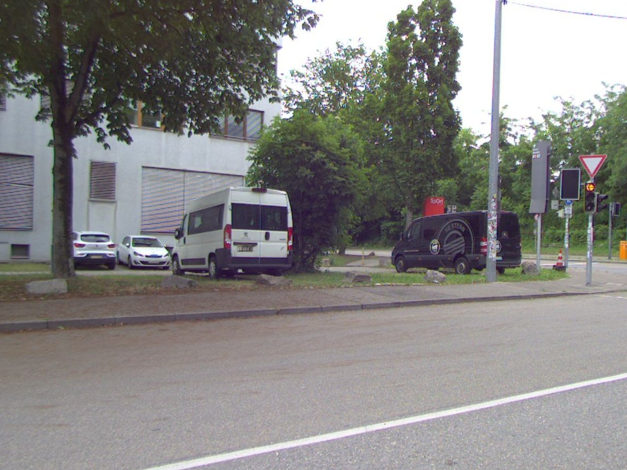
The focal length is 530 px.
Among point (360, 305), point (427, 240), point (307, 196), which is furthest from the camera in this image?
point (427, 240)

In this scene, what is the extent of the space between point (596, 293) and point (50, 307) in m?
13.0

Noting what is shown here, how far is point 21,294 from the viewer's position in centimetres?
1069

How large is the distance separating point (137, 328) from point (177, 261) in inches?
359

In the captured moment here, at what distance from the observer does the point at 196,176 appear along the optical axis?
30.1 meters

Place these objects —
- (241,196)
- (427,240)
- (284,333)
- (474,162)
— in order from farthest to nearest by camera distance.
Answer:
(474,162), (427,240), (241,196), (284,333)

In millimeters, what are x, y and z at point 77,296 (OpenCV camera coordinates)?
(-4692, 1194, 10758)

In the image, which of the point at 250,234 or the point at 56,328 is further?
the point at 250,234

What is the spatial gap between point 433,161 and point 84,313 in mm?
21965

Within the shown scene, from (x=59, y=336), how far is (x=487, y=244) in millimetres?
13167

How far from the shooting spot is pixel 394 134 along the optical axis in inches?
1075

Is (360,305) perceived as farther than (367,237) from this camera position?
No

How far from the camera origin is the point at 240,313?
9932 millimetres

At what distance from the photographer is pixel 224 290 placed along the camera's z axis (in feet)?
39.3

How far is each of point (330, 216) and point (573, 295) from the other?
8.58 m

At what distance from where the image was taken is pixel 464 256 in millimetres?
19222

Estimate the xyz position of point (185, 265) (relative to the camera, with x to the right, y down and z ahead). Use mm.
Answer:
(-4202, 969, 17596)

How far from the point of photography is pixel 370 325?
8.83 meters

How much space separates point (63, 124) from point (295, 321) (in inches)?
288

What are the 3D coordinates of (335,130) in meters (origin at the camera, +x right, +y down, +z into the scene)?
(0.78, -3.49, 18.51)

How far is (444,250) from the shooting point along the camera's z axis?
2008cm

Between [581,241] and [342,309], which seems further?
[581,241]

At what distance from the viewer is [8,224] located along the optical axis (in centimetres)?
2546
